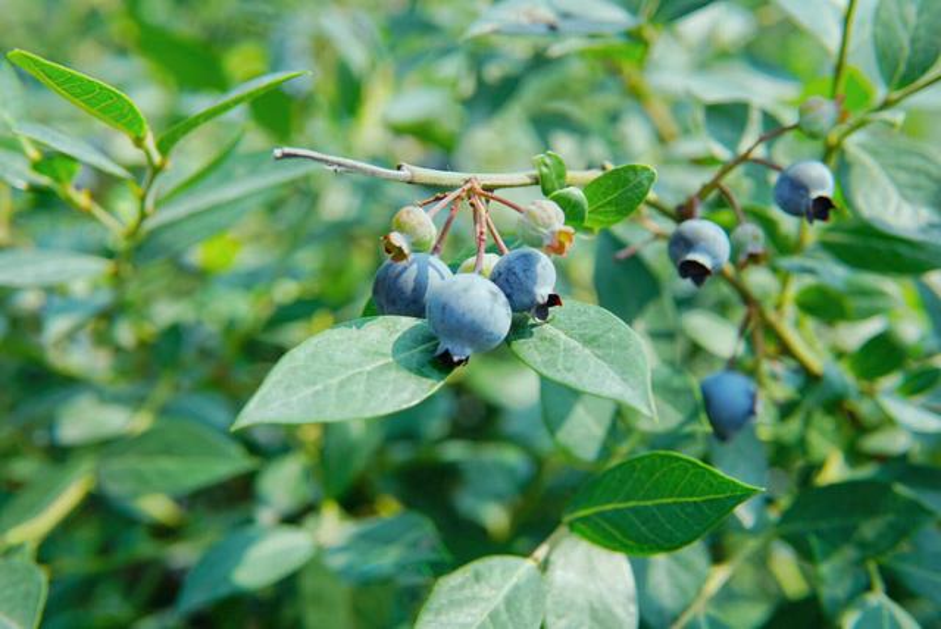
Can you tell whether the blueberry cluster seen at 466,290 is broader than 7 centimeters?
No
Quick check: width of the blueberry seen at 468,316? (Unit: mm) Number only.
13
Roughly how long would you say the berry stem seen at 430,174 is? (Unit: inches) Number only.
2.0
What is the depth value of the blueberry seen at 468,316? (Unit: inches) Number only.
7.7
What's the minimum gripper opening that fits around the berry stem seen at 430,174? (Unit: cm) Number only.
0.3
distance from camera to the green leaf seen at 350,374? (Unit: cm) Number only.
19.9
